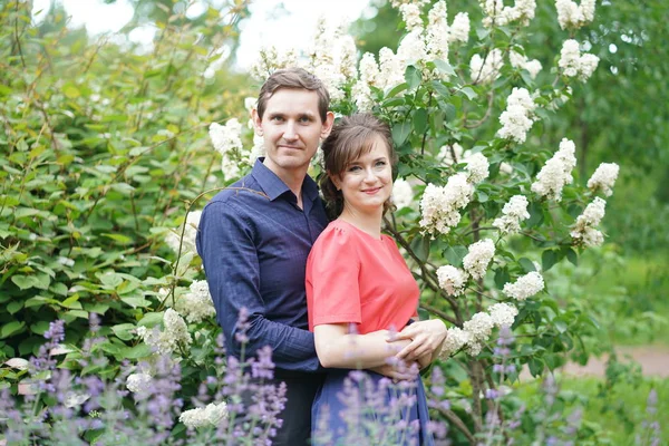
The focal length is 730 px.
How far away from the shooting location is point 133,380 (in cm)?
266

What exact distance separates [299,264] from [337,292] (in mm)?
281

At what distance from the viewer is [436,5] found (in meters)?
3.20

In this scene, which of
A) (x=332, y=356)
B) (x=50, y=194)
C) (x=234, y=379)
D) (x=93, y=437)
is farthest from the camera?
(x=50, y=194)

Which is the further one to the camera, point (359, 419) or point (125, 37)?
point (125, 37)

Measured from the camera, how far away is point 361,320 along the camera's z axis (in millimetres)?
2492

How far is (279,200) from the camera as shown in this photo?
2732 mm

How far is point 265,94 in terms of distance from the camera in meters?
2.79

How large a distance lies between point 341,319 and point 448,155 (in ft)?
7.81

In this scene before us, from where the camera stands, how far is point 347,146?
2.70 meters

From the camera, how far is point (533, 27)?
6.12m

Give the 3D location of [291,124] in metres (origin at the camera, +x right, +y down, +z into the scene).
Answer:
(-0.16, -0.36, 2.69)

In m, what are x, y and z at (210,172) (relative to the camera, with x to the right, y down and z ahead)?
(-0.74, -0.30, 4.35)

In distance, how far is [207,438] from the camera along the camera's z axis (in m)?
2.11

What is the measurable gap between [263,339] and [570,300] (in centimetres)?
314

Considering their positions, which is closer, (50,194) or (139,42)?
(50,194)

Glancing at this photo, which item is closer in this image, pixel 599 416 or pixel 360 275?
pixel 360 275

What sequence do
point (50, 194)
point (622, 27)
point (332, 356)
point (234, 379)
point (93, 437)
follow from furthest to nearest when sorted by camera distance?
point (622, 27) → point (50, 194) → point (93, 437) → point (332, 356) → point (234, 379)

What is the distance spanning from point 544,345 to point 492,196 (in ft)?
2.81

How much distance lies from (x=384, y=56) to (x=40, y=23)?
3.26 m

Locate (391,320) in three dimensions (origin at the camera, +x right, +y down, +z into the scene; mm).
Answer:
(203, 346, 2590)

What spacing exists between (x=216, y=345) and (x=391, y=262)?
811 millimetres

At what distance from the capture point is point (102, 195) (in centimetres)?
388
